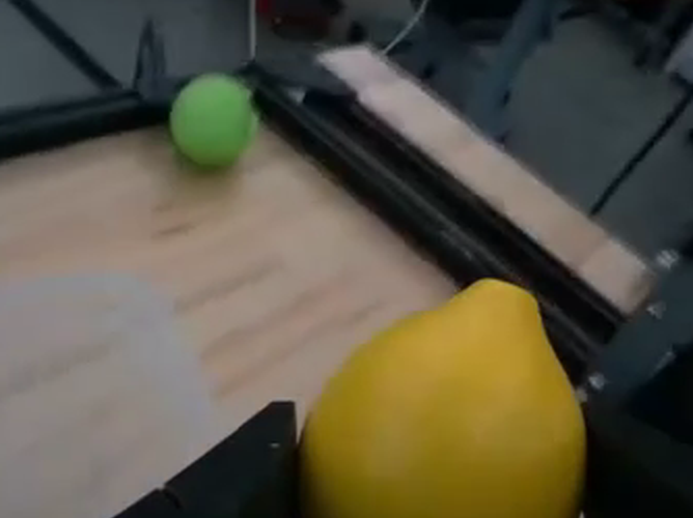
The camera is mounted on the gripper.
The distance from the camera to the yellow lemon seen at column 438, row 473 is 0.083 m.
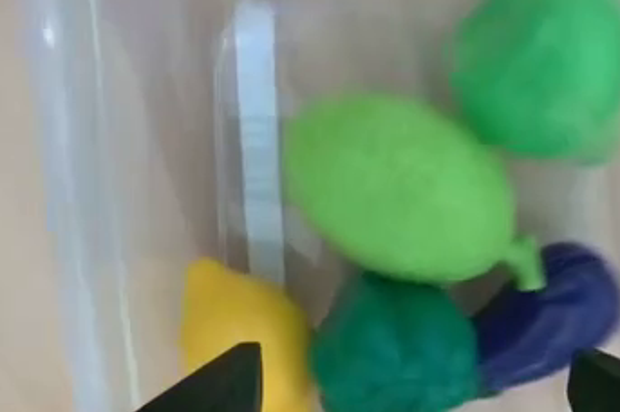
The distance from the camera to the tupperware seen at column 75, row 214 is 0.202 m.
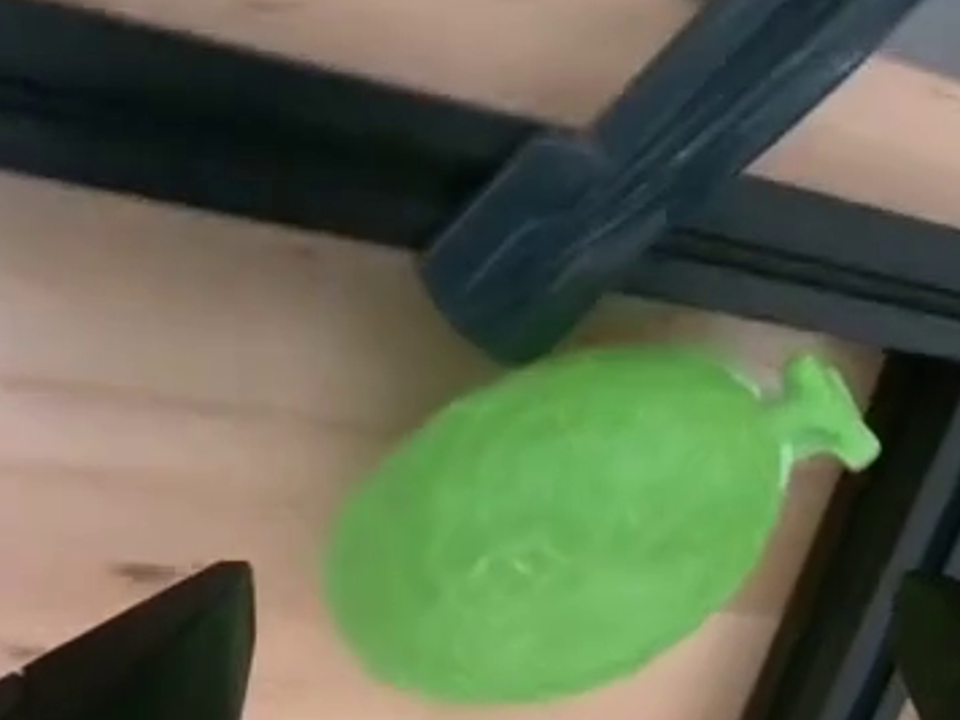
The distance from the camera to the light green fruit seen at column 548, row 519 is 0.120 m.
